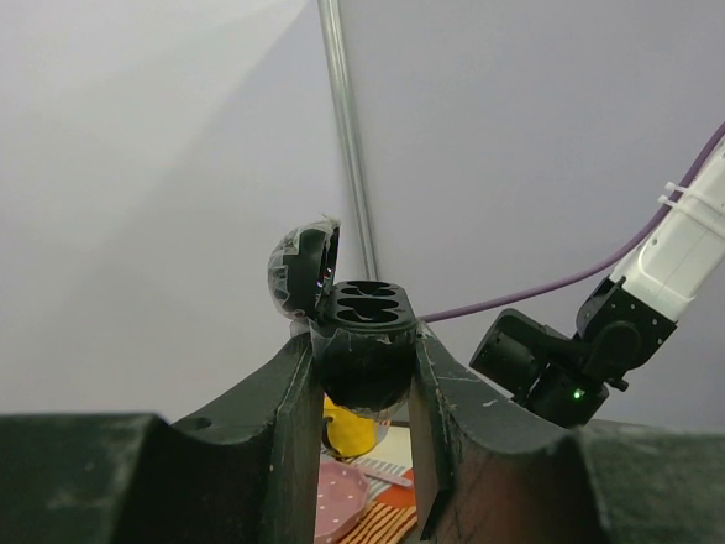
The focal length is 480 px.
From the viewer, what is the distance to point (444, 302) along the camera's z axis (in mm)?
1005

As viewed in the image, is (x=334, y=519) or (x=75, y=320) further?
(x=75, y=320)

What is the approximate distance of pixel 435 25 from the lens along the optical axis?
909 mm

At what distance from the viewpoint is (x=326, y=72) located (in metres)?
1.059

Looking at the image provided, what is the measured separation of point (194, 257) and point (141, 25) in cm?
37.4

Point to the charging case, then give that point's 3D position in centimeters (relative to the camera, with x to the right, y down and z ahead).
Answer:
[363, 344], at (0.0, 1.6, 10.5)

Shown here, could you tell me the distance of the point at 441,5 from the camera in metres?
0.893

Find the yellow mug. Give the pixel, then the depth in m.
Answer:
(347, 430), 0.766 m

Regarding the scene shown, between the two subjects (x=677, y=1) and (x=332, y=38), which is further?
(x=332, y=38)

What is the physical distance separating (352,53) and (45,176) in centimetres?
67.1

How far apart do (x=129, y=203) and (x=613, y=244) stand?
75.8cm

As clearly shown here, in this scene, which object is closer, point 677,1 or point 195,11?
point 677,1

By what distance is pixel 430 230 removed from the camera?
3.267 feet

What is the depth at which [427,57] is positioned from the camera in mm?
931

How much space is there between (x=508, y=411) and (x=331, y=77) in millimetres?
1082

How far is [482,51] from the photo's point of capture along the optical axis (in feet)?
2.814

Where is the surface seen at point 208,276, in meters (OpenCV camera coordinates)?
(-0.261, 0.007, 0.815)

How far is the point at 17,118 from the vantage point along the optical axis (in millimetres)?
621

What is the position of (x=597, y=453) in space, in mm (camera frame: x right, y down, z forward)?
(16, 12, 32)
